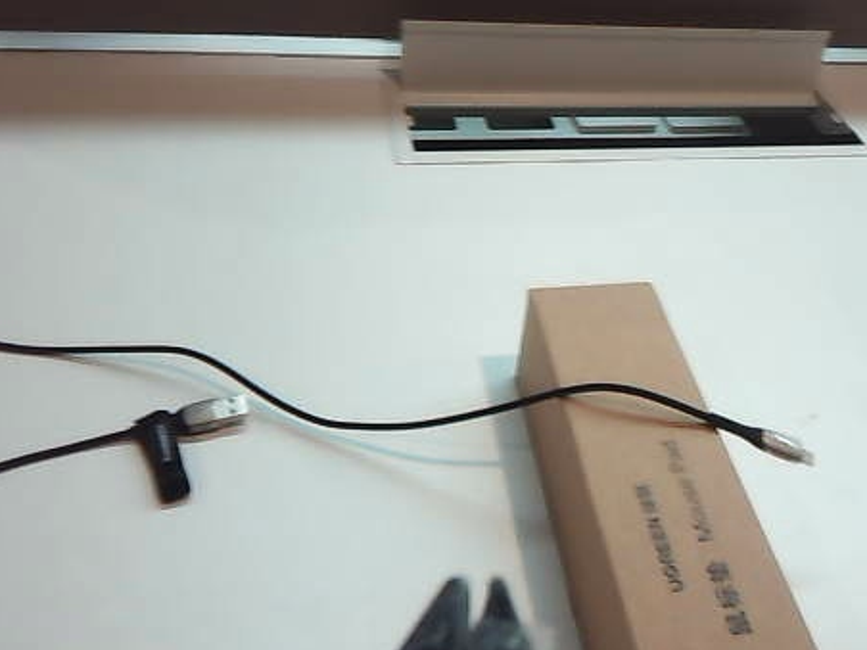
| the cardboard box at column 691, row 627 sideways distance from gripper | 5.3 cm right |
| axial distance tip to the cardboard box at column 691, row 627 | 14.1 cm |
